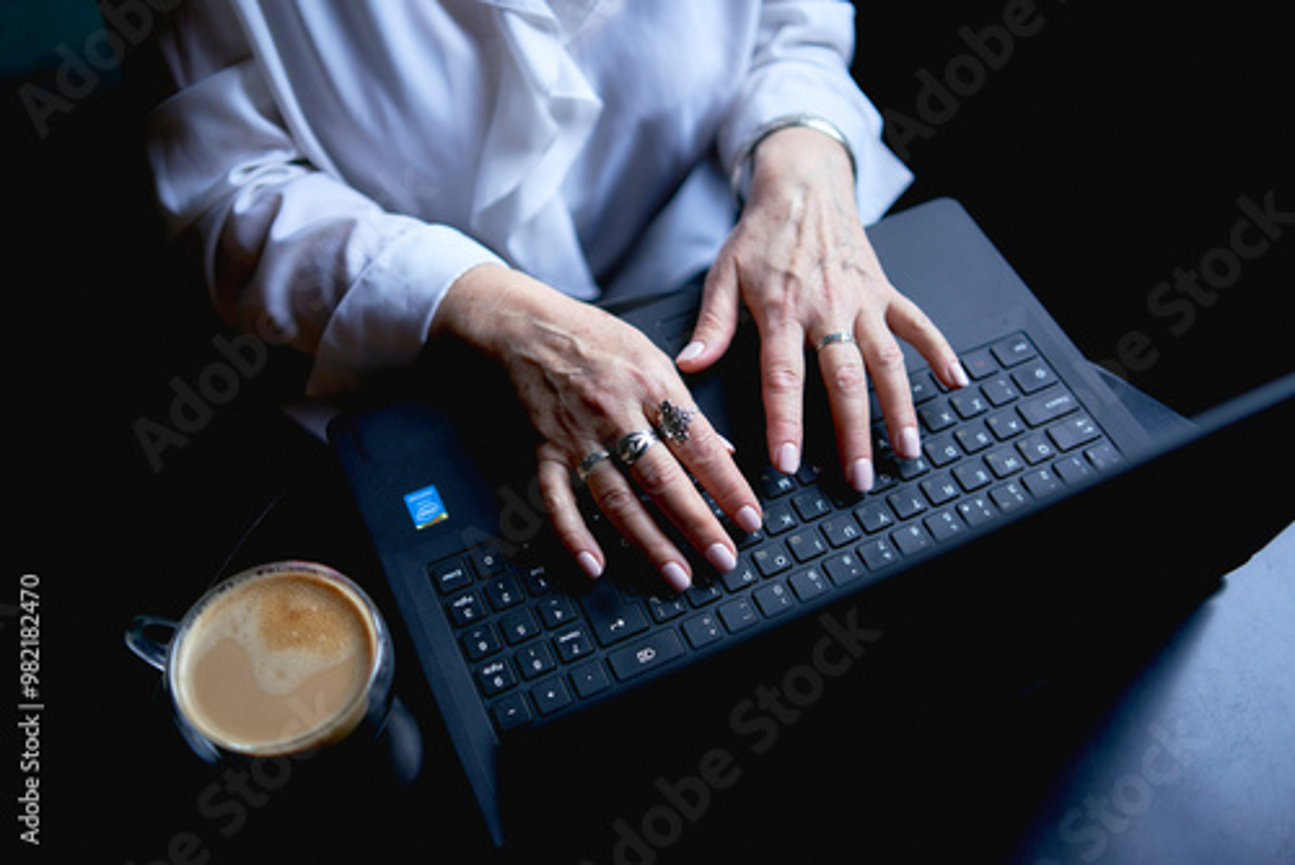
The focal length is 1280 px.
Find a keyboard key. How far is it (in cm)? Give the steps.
Pixel: (646, 653)
Edges: (612, 669), (679, 640)
Apparent size = √((679 − 612)² + (669 − 640)²) = 73 px
True size ≈ 3.3 cm
Depth = focal length × true size ÷ apparent size = 1280 × 3.3 ÷ 73 = 57.9 cm
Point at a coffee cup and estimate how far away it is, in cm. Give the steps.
Pixel: (275, 664)
Edges: (135, 653), (392, 664)
Apparent size = √((392 − 135)² + (664 − 653)²) = 257 px
True size ≈ 11.5 cm
Depth = focal length × true size ÷ apparent size = 1280 × 11.5 ÷ 257 = 57.3 cm
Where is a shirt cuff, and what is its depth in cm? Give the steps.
Pixel: (392, 306)
Edges: (309, 394), (459, 234)
Apparent size = √((459 − 309)² + (394 − 234)²) = 219 px
True size ≈ 11.9 cm
Depth = focal length × true size ÷ apparent size = 1280 × 11.9 ÷ 219 = 69.6 cm
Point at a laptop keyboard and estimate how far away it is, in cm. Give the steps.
Pixel: (786, 558)
Edges: (475, 672), (1086, 418)
Apparent size = √((1086 − 475)² + (672 − 418)²) = 662 px
True size ≈ 31.0 cm
Depth = focal length × true size ÷ apparent size = 1280 × 31.0 ÷ 662 = 59.9 cm
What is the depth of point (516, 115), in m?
0.716
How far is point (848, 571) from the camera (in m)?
0.597
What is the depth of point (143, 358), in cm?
99.7
